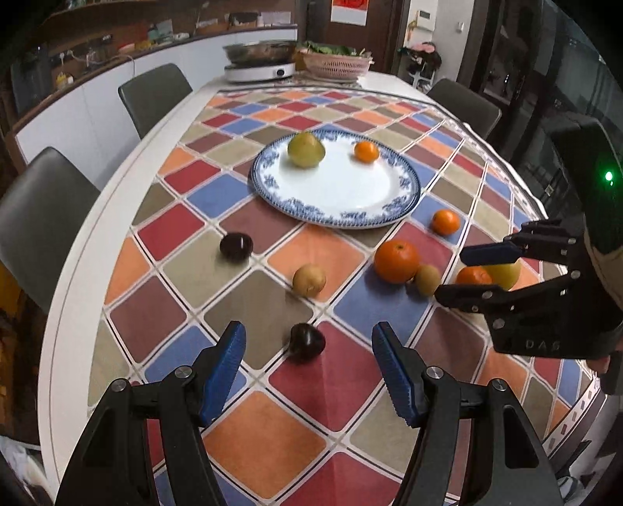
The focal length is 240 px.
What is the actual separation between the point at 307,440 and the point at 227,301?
129 mm

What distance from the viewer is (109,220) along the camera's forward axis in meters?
0.24

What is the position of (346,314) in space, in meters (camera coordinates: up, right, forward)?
(-0.041, 0.031, 0.193)

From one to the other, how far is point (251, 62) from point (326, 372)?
85.2 centimetres

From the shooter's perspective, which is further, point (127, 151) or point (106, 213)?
point (127, 151)

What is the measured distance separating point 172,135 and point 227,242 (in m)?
0.37

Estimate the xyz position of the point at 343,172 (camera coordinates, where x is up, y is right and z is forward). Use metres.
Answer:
(0.122, 0.046, 0.299)

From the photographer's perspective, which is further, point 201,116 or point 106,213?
point 201,116

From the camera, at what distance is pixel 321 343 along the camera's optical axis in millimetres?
164

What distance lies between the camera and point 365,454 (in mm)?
130

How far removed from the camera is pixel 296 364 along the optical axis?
0.553 feet

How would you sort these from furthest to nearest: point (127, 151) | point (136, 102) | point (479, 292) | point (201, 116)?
point (127, 151), point (136, 102), point (201, 116), point (479, 292)

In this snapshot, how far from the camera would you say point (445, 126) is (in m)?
0.49

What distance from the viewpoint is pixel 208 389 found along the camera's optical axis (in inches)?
2.62

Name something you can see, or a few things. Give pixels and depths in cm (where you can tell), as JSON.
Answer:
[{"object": "yellow fruit", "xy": [506, 272], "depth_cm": 18.1}, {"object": "green pear", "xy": [305, 150], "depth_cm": 27.2}, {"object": "pan", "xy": [261, 53]}, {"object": "small orange", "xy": [366, 151], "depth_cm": 30.2}, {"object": "blue-rimmed white plate", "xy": [338, 218], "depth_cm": 23.8}]

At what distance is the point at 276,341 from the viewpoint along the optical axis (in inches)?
6.99

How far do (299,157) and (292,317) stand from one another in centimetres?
19.7

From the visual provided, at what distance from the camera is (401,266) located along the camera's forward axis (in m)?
0.19
